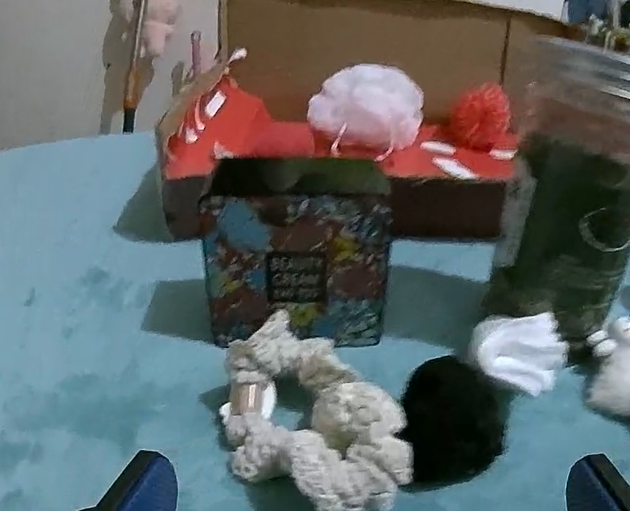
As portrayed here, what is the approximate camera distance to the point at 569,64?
0.472ft

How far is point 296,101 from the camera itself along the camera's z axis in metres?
0.493

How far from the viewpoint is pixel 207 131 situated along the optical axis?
358 millimetres

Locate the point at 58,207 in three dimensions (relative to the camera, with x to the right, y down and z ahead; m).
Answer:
(-0.187, -0.040, 0.332)

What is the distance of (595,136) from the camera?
14.7 centimetres

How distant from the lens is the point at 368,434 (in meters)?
0.127

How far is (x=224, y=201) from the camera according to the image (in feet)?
0.552

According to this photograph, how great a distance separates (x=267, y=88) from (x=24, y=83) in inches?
45.04

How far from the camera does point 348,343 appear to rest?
0.656ft

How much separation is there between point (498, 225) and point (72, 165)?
36.0 cm

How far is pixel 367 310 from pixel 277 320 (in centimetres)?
4.3

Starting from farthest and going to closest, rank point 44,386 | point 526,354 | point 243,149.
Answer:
point 243,149, point 44,386, point 526,354

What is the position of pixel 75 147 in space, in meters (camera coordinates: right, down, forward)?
(-0.248, -0.117, 0.471)

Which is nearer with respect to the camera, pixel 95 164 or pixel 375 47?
pixel 95 164

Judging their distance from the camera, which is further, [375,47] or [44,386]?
[375,47]

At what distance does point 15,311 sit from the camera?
0.218 m

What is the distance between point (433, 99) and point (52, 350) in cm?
42.9

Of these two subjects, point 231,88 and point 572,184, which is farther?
point 231,88

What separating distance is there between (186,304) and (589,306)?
173 mm

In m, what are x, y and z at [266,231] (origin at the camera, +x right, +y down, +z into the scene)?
(-0.017, -0.009, 0.175)

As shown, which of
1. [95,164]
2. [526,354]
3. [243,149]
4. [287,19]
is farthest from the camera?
[287,19]

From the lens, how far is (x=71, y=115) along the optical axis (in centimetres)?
128.3

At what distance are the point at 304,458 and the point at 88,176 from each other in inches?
13.61
